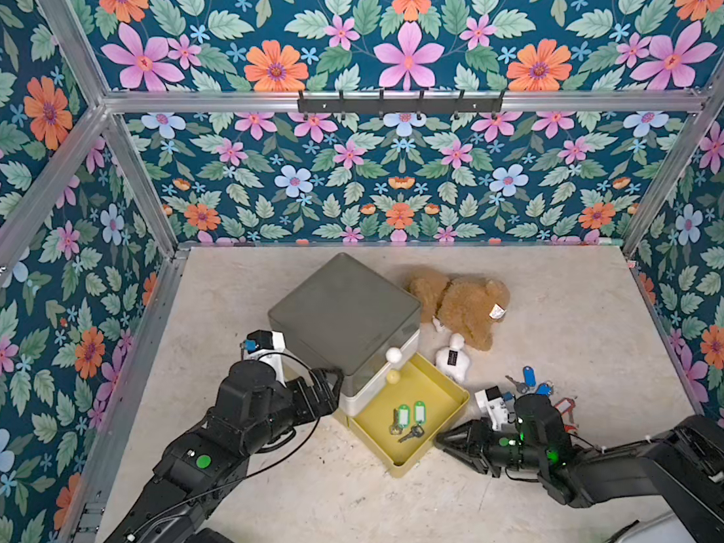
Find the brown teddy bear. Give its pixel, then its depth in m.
(466, 306), 0.970 m
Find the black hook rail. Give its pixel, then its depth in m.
(342, 106), 0.940 m
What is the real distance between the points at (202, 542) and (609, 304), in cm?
96.8
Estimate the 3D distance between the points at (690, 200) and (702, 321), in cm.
26.3
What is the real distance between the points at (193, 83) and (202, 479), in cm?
75.7
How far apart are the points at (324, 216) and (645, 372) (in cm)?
80.2
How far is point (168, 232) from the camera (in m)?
1.228
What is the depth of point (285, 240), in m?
1.262
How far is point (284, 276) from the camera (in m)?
1.169
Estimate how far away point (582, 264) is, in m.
1.204
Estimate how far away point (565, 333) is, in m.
1.077
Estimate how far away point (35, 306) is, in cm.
80.4
